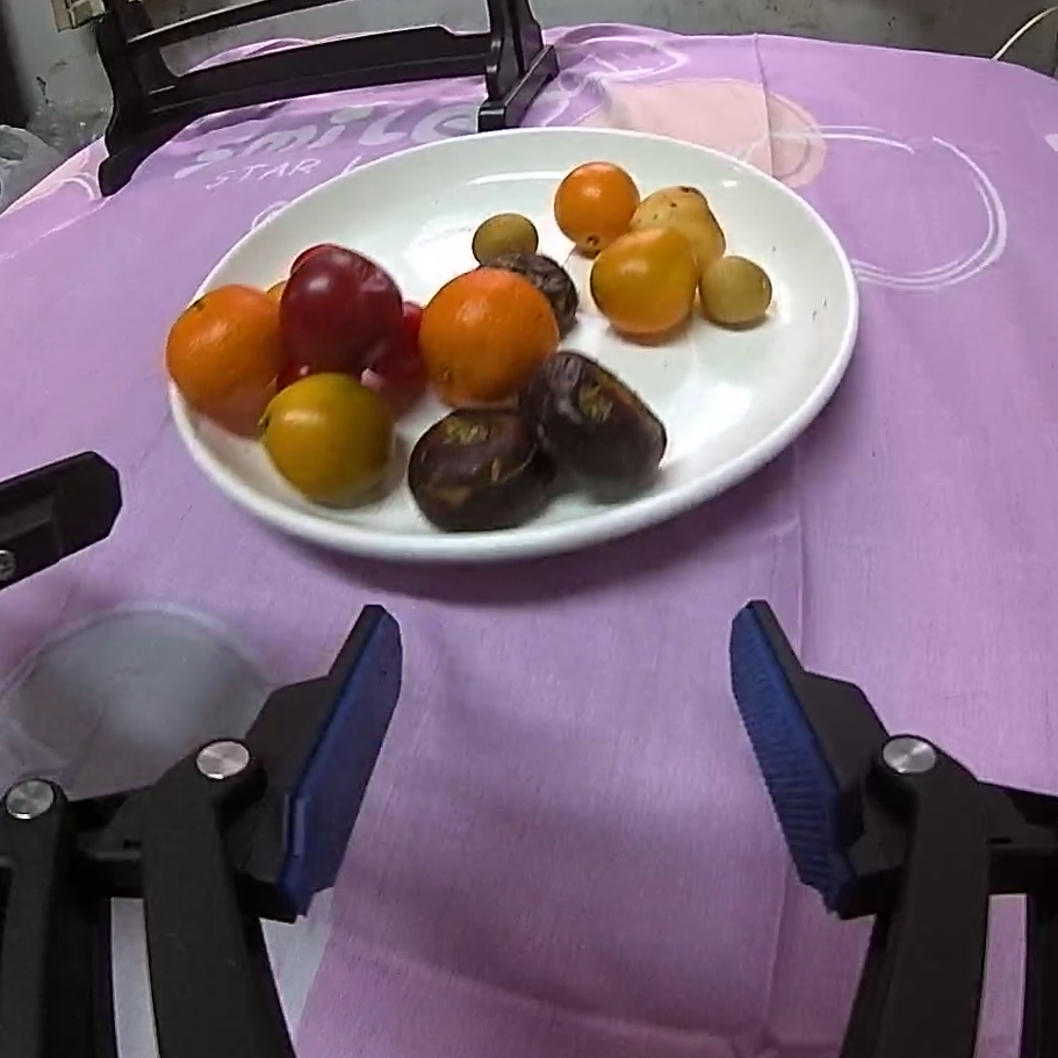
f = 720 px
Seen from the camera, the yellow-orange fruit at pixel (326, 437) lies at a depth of 193 millimeters.
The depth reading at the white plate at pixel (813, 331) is 239 millimeters.
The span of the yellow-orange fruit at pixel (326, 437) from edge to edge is 37 millimeters.
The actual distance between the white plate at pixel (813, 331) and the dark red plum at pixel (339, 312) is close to 158 millimeters.
